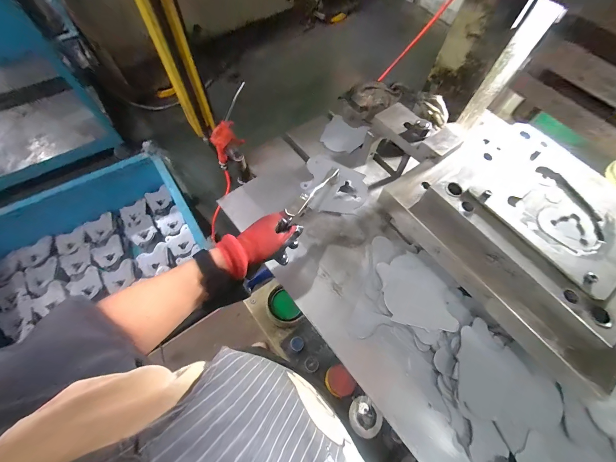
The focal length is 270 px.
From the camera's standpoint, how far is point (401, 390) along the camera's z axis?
500 mm

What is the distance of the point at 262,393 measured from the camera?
0.772ft

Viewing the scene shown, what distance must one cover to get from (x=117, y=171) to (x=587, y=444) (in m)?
1.809

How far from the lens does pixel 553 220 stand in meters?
0.442

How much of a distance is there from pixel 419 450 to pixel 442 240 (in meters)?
0.369

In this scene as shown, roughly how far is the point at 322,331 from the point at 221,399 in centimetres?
35.2

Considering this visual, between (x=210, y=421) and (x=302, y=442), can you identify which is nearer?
(x=210, y=421)

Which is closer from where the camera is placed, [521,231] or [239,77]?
[521,231]

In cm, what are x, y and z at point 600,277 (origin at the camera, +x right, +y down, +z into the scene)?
(42.9, 6.8, 39.1)

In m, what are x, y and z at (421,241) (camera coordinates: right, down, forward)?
(0.217, 0.020, 0.509)

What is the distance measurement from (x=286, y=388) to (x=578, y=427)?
55.0 cm

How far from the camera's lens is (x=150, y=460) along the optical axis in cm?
14.8

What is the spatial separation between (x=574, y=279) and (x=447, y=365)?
0.776ft

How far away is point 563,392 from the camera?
1.541ft

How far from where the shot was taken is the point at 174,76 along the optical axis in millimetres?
546

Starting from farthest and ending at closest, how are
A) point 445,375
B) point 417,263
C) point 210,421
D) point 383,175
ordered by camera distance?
point 383,175 > point 417,263 > point 445,375 > point 210,421

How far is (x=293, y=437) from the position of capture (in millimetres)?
227

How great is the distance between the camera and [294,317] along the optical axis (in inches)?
23.28

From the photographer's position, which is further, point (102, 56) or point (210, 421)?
point (102, 56)

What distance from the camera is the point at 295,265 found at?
1.955ft

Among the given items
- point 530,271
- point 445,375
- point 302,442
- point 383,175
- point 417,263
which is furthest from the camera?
point 383,175

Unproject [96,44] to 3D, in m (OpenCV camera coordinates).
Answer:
(-1.449, -1.277, 1.829)

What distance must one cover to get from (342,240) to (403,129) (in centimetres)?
28.5
